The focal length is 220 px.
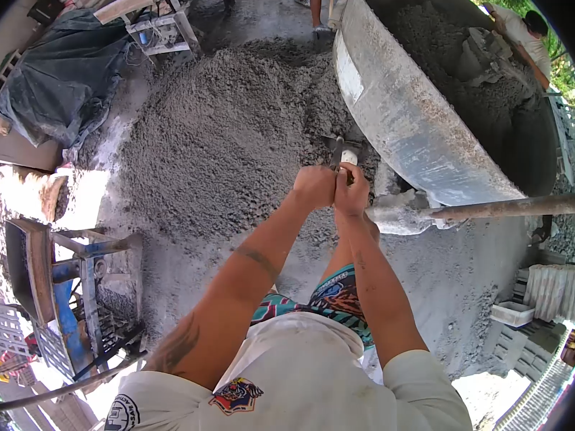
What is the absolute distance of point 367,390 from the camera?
0.214 metres

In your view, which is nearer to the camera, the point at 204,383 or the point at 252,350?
the point at 204,383

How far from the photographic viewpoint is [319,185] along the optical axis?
47.4 cm

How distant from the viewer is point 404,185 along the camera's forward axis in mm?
1024

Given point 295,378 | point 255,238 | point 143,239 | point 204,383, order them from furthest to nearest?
1. point 143,239
2. point 255,238
3. point 295,378
4. point 204,383

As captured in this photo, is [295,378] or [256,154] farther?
[256,154]

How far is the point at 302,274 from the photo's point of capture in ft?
4.878

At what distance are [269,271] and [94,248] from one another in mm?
1246

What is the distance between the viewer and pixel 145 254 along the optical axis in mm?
1468

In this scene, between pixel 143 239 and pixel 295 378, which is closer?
pixel 295 378

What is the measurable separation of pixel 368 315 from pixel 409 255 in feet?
4.718

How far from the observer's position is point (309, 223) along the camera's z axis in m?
1.420

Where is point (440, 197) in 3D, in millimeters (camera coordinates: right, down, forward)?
(721, -91, 867)

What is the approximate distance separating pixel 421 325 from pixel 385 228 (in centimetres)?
110.0

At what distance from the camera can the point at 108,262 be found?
1489 millimetres

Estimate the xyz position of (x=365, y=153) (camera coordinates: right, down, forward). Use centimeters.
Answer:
(44.0, -34.7, 116.5)

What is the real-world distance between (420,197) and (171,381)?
109.2cm

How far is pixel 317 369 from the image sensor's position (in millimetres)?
270

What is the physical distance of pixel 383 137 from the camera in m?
0.828

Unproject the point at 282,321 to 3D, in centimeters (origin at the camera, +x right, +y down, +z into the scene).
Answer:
(-0.9, 25.9, 50.0)

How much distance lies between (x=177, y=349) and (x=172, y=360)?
1.8cm

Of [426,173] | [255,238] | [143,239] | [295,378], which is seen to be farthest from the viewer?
[143,239]

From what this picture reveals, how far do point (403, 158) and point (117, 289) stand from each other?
2.278 m
